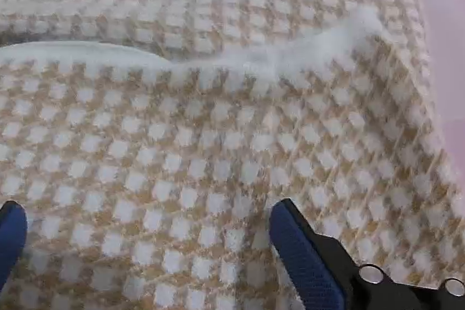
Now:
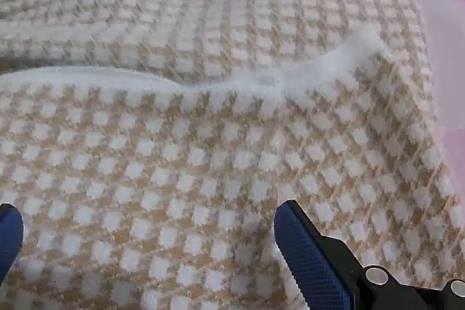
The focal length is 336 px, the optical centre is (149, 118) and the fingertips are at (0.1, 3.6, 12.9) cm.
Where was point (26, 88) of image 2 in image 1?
[9, 63]
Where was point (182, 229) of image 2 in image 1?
[168, 212]
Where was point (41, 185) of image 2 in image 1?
[20, 164]
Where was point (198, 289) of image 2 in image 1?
[184, 276]
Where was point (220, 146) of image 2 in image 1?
[210, 126]
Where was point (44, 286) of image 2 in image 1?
[22, 271]
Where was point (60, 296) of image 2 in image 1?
[37, 281]
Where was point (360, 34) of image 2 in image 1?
[357, 15]
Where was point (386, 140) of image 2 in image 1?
[384, 123]
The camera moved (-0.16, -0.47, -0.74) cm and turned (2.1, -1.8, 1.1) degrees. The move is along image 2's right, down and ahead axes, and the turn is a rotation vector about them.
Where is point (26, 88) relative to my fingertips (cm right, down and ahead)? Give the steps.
Match in image 1: (9, 63)
Lens distortion: too large to triangulate
Estimated depth ≈ 16.6 cm
Right of the camera ≈ -6.4 cm
Down from the camera ≈ -1.6 cm
From the fingertips = (right, down, depth) - fingertips = (-6.4, -1.6, 16.6) - (0.1, 3.6, 12.9) = (-6.5, -5.2, 3.7) cm
Between the fingers? no
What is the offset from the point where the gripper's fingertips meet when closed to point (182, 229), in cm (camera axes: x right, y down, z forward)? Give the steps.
Match in image 1: (168, 212)
Lens distortion: small
Without the rotation = (168, 212) rotated by (-2.1, 1.8, -1.1) degrees = (181, 225)
Disparity in y = 225 - 229 = -4 px, too small to triangulate
Estimated depth ≈ 12.3 cm
Right of the camera ≈ 1.3 cm
Down from the camera ≈ 4.3 cm
From the fingertips = (right, down, depth) - fingertips = (1.3, 4.3, 12.3) - (0.1, 3.6, 12.9) = (1.2, 0.7, -0.6) cm
Between the fingers? yes
